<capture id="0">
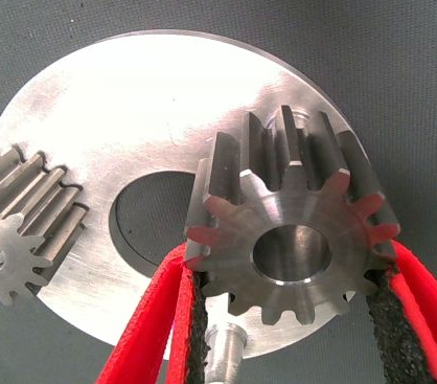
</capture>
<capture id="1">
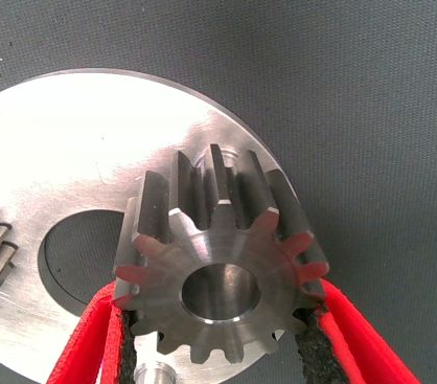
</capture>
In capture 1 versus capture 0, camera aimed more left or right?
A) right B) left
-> A
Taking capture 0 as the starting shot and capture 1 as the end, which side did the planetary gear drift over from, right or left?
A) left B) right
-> B
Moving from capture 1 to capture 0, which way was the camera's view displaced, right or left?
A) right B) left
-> B
